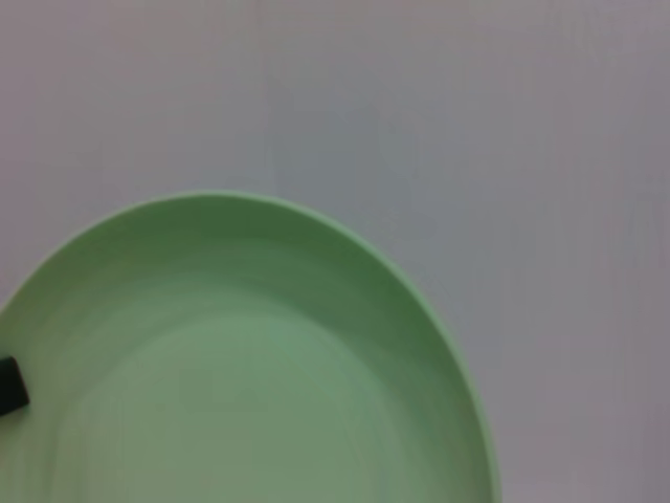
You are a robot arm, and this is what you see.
Estimate depth: pixel column 40, row 81. I need it in metres.
0.296 meters.

I'd like the distance from the camera to pixel column 259, row 118. I need it in metres.
0.292 meters from the camera.

i need the depth for pixel column 581, row 359
I need it in metres.
Approximately 0.278 meters.

please estimate depth for pixel column 43, row 77
I need it in metres.
Looks like 0.295 meters.

How far is pixel column 581, row 359 to pixel column 40, row 81, in metres?
Approximately 0.275 meters.

What is the depth value of pixel column 470, row 129, in metres?
0.285 meters, roughly.

What's the camera depth reading for pixel column 188, row 43, in metres?
Maybe 0.294 meters.

